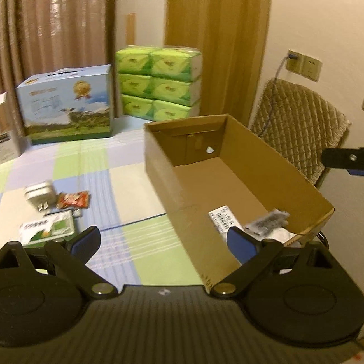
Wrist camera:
When you look at this picture and think about how far things are from the camera, which would you say is nearer, the checked tablecloth at pixel 119,179 or the crinkled printed wrapper at pixel 267,222? -> the crinkled printed wrapper
When you look at this picture and think about how far things are from the camera, which would you say is nearer, the red snack packet at pixel 73,199 or the open cardboard box at pixel 306,184? -> the open cardboard box
When you look at this picture and think about how far things are from the camera, which would you say is nearer, pixel 213,40 or the white plug adapter at pixel 39,193? -> the white plug adapter at pixel 39,193
When you look at this picture and think about how far things are from the camera, which would you say is nearer, the barcoded white packet at pixel 222,218 or pixel 94,259? -> pixel 94,259
When you look at this picture and think about how far things are from the camera, which would you say is nearer, pixel 106,79 or the small green-and-white carton at pixel 48,228? -> the small green-and-white carton at pixel 48,228
What's the z-distance of pixel 6,146 from the camera? Use cm. No need to be exact. -> about 44 cm
Which lies at the greater depth: pixel 65,205 or pixel 336,178? -> pixel 336,178
